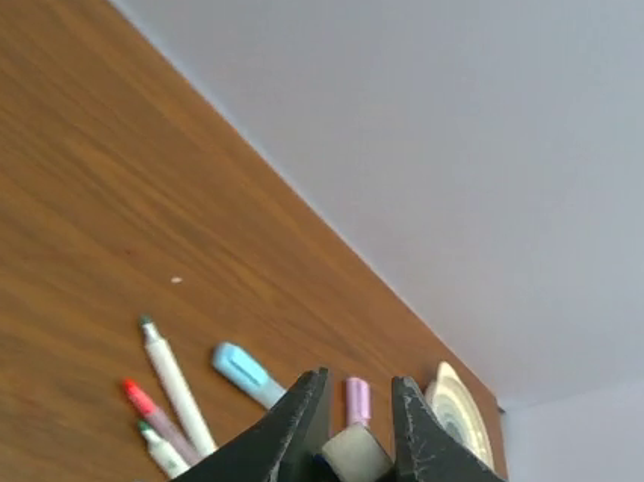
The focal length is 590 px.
Input: Compare the depth of the point at x=346, y=271 and the point at x=232, y=413; which is closer to the camera?
Output: point at x=232, y=413
Input: closer to camera: the point at x=537, y=428 or the point at x=38, y=85?
Output: point at x=38, y=85
Input: Please report the distance between the lens and the point at x=121, y=142. (in centimetres) A rough figure will do.
Output: 47
Input: depth from camera for the point at x=248, y=402
(in centimetres) A rough figure will do.
Output: 47
Input: how far away is the point at x=210, y=410 from the camera in this shot
(in centimetres) A rough figure will do.
Output: 44
Input: What distance is there between the point at x=537, y=428 and the point at x=248, y=402? (in centimetres) A rough figure will do.
Output: 72
